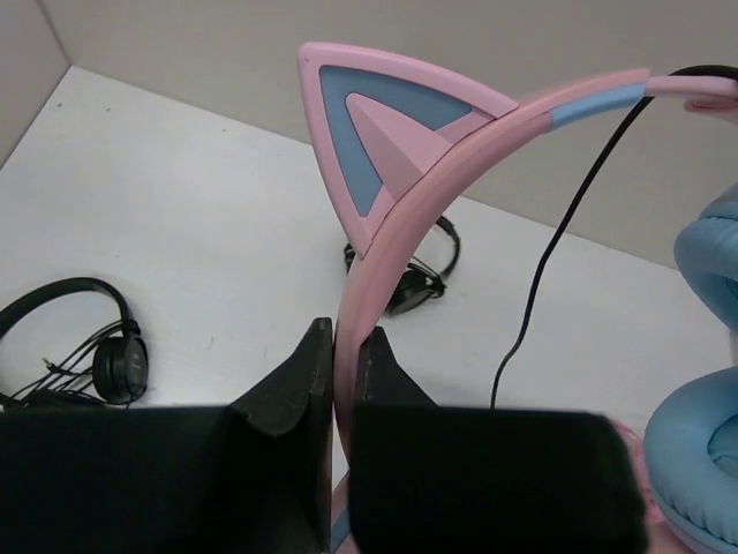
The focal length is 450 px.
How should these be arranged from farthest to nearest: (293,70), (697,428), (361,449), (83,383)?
(293,70) → (83,383) → (697,428) → (361,449)

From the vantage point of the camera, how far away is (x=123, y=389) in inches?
17.74

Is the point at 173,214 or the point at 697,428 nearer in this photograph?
the point at 697,428

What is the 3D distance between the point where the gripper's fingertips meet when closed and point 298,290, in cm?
44.7

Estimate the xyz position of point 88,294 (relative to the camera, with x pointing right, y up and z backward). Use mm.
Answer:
(-324, -16, -518)

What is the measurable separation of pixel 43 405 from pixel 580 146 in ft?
2.14

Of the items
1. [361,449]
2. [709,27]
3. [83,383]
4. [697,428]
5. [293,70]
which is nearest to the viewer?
[361,449]

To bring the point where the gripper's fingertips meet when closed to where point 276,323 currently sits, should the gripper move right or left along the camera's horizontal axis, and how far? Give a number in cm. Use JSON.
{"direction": "left", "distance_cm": 11.0}

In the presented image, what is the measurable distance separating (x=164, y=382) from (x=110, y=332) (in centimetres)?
8.4

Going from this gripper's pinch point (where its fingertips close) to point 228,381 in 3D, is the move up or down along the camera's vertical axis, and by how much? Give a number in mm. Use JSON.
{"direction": "down", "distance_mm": 100}

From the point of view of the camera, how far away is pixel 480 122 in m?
0.11

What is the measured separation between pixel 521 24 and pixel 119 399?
549mm

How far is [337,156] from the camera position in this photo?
0.375ft

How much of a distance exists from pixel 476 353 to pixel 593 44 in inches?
15.15

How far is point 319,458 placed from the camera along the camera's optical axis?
0.08 metres

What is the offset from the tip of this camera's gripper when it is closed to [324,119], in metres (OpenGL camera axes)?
(-0.005, 0.056, 0.038)

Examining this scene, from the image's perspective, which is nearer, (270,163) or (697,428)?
(697,428)

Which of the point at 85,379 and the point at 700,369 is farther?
the point at 700,369

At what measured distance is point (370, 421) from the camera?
0.111ft

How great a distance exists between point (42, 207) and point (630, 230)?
821 mm

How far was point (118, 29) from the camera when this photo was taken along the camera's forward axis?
1.803ft

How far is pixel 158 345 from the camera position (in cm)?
52.0

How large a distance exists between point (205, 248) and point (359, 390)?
53.3 centimetres

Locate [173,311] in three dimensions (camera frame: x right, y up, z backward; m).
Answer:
(-0.233, -0.036, -0.538)

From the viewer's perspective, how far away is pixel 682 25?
1.347ft

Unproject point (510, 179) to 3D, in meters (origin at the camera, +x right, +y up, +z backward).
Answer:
(0.204, 0.147, -0.654)

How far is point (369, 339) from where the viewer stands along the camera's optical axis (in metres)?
0.12
